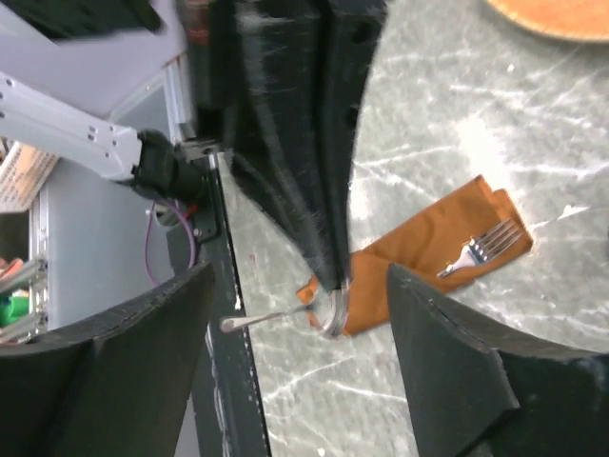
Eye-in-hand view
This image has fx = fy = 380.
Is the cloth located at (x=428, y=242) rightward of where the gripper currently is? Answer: yes
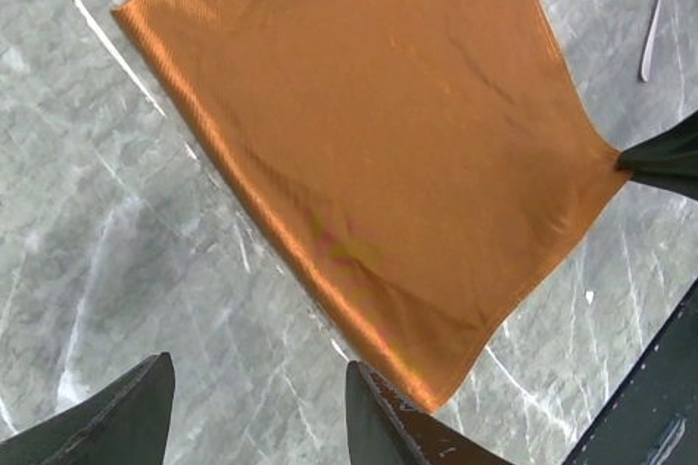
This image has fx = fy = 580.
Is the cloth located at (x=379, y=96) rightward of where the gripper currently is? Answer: yes
